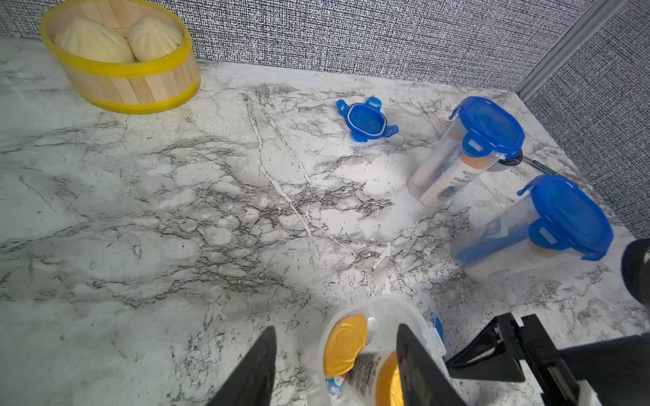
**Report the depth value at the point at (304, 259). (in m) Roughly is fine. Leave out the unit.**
0.28

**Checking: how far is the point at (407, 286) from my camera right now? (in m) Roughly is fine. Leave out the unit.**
0.30

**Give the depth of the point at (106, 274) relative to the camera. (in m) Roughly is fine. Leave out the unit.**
0.22

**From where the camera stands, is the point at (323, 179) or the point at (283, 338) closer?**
point at (283, 338)

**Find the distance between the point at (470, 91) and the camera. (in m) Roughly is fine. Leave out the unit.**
0.59

